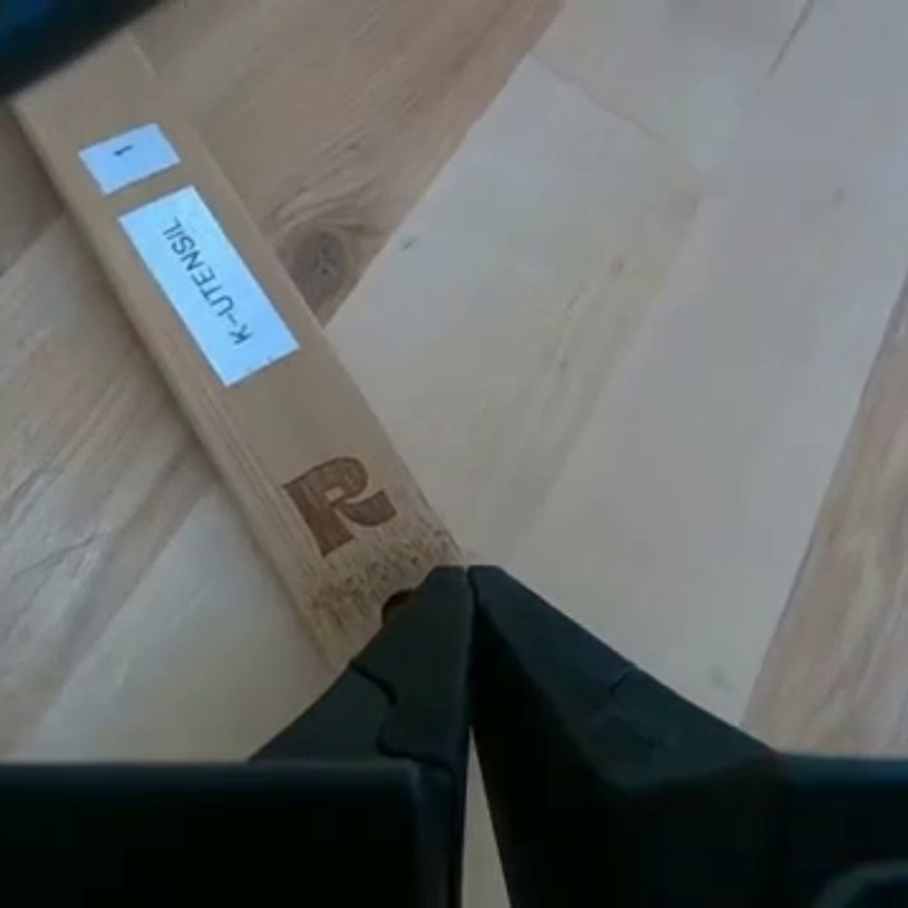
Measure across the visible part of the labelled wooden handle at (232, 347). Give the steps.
Actual span: about 2.3 cm
Edge pixels: (171, 385), (304, 303)
Span in the image = sqrt((304 - 171)^2 + (385 - 303)^2) = 156 px
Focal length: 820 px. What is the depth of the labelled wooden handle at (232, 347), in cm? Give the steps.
Distance from the camera = focal length * actual span / span in the image = 820 * 2.3 / 156 = 12.1 cm
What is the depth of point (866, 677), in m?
0.132
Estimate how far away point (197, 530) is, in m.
0.115
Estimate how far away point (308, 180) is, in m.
0.135
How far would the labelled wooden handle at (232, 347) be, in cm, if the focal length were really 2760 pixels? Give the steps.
Distance from the camera = focal length * actual span / span in the image = 2760 * 2.3 / 156 = 40.7 cm
